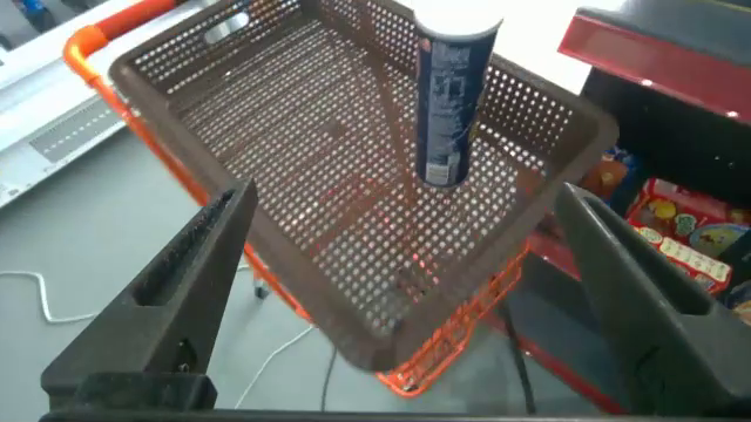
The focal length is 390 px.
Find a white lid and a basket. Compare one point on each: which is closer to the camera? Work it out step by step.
White lid: at (460, 19), depth ~ 26.6 cm
Basket: at (275, 104), depth ~ 50.7 cm
Compare the depths: 26.6 < 50.7
Closer: white lid
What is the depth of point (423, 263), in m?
0.40
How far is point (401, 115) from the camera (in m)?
0.48
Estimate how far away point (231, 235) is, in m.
0.11
